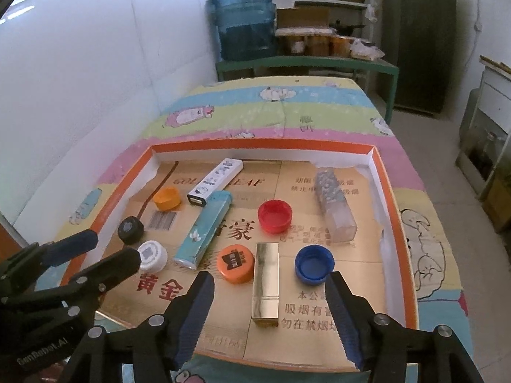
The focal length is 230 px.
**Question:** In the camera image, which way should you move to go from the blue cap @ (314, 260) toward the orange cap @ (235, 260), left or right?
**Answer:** Left

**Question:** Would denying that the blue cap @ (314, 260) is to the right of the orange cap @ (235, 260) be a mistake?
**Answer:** Yes

